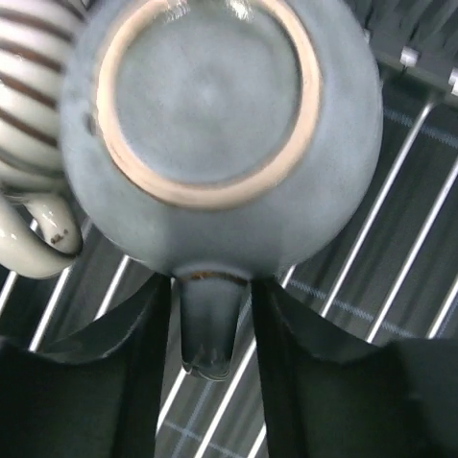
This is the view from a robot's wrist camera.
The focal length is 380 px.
The left/right displacement of the dish rack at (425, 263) relative to the tool tip is 12 centimetres to the right.
From the lens, the dish rack is about 21 centimetres away.
